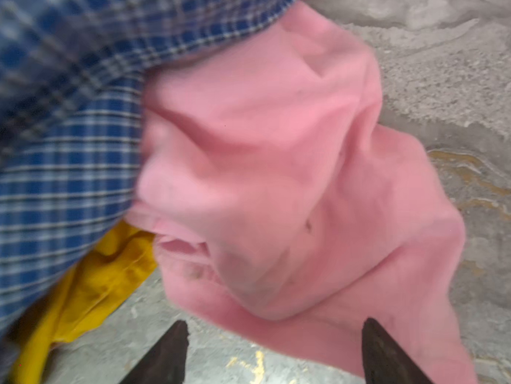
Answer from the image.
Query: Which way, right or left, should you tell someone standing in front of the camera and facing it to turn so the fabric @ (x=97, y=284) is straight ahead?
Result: Right.
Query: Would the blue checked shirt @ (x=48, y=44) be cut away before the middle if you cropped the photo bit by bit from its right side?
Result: No.
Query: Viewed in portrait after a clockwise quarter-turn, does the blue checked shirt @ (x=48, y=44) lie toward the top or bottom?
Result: Top.
